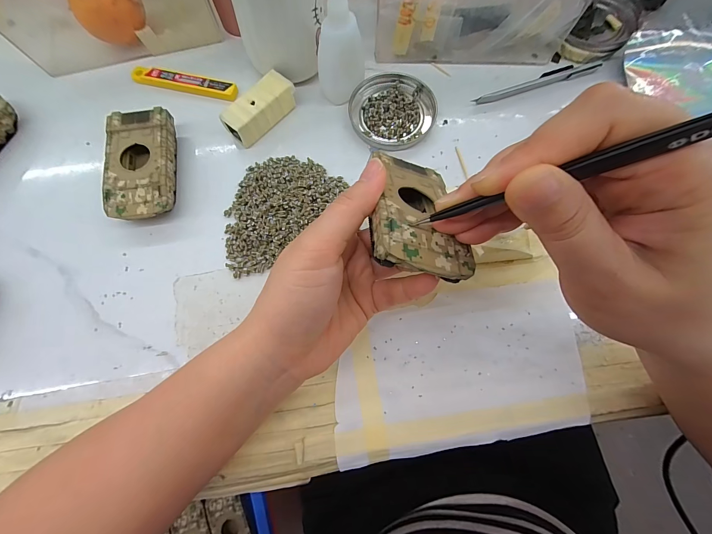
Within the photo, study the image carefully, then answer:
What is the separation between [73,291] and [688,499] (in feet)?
2.122

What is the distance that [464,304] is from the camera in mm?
242

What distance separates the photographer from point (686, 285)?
0.103 m

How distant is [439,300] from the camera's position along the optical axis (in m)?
0.242

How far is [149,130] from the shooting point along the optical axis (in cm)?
25.7

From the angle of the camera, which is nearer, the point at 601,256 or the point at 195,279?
the point at 601,256

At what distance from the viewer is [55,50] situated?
31.2 centimetres

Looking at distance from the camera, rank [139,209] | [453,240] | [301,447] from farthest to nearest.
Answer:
[139,209] → [301,447] → [453,240]

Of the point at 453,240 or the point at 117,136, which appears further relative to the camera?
the point at 117,136

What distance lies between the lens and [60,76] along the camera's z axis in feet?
1.005

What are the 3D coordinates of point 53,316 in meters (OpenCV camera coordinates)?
(-0.238, 0.039, 0.241)

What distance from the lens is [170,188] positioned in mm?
251

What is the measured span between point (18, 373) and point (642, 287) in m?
0.388

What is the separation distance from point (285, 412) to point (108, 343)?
149 millimetres

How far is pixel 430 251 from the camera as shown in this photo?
5.64 inches

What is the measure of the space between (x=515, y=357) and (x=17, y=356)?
384 mm

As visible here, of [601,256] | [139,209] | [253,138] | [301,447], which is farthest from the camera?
[253,138]

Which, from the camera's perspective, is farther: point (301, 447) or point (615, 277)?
point (301, 447)

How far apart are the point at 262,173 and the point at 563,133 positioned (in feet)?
0.750

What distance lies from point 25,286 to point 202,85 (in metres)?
0.229

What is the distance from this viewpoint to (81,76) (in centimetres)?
31.2

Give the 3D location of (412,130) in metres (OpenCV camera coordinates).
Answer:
(0.052, -0.126, 0.282)

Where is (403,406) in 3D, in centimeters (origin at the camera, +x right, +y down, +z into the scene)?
(3.5, 10.1, 22.1)
